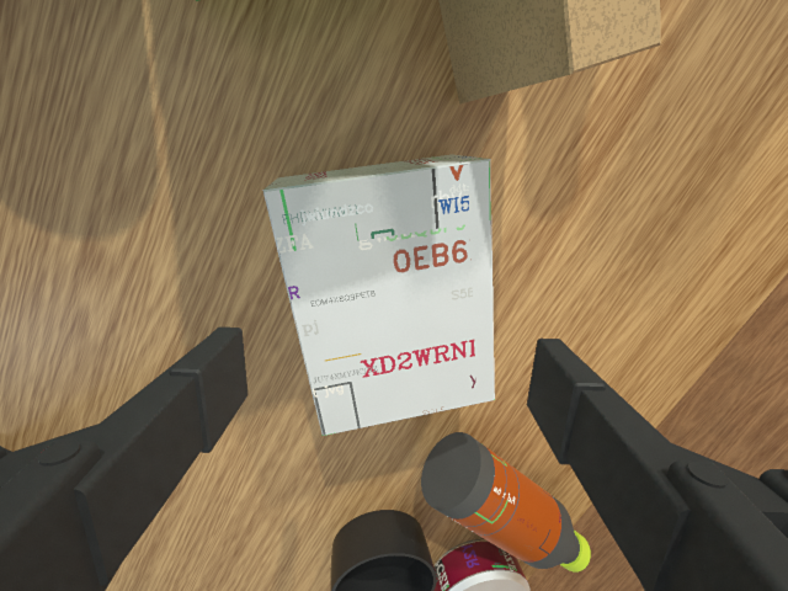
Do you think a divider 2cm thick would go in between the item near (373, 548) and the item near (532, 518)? yes
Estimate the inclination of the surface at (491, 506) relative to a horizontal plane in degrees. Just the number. 17
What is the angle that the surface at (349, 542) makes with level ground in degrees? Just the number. 87
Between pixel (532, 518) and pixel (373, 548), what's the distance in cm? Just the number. 12
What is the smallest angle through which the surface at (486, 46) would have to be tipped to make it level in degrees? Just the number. 90
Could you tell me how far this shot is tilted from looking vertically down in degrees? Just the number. 24
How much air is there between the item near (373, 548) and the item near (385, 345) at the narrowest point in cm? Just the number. 13
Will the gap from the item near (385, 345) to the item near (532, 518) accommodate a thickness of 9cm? no
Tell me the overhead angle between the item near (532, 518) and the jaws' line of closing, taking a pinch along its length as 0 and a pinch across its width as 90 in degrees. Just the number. 42
